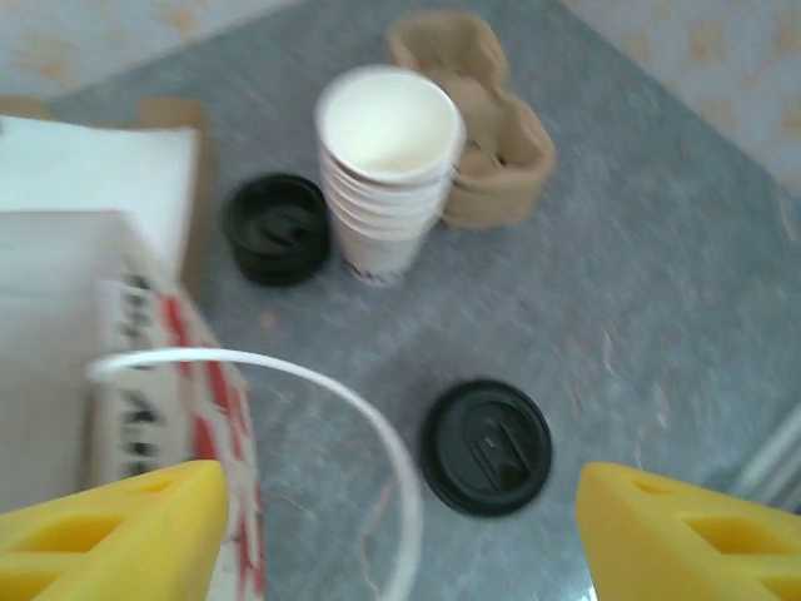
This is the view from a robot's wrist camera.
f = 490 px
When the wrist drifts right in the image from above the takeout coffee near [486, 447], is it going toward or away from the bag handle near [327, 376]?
away from

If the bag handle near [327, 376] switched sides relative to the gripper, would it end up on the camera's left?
no

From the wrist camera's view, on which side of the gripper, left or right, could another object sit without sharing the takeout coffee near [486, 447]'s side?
left

